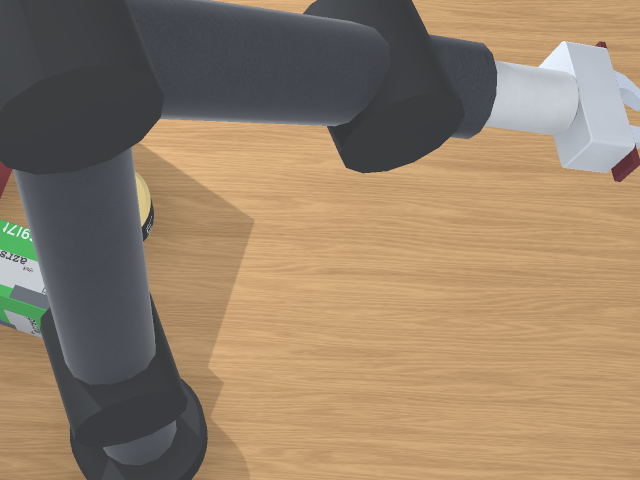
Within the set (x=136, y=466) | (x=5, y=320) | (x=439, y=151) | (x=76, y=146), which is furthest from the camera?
(x=439, y=151)

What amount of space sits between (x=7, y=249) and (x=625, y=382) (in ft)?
1.731

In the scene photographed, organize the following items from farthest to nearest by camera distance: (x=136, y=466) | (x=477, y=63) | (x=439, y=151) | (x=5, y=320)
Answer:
(x=439, y=151) > (x=5, y=320) > (x=136, y=466) > (x=477, y=63)

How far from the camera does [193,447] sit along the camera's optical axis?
1118 millimetres

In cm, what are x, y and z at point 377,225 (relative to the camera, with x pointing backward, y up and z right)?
(-124.6, 1.3, 5.1)

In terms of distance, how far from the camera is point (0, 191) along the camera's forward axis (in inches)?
49.46

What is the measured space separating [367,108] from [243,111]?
0.347 ft

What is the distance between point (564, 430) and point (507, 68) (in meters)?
0.377

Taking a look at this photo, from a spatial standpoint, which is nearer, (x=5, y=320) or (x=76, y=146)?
(x=76, y=146)

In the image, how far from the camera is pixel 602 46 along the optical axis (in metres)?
0.974

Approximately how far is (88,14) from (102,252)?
7.67 inches

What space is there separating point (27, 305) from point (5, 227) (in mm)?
74

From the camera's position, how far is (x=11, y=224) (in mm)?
1166

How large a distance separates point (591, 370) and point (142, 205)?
1.345 feet

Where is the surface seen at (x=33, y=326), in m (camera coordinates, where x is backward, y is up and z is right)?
(-1.178, -0.073, -0.241)

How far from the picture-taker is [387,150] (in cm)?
87.6

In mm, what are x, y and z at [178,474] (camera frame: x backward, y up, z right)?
(-1110, -186, -112)

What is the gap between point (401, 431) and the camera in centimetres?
116.0

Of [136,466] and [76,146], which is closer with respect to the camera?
[76,146]

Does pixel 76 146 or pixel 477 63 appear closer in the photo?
pixel 76 146

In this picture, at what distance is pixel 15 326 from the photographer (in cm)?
119.6

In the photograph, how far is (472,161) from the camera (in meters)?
1.275

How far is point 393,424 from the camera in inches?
45.78
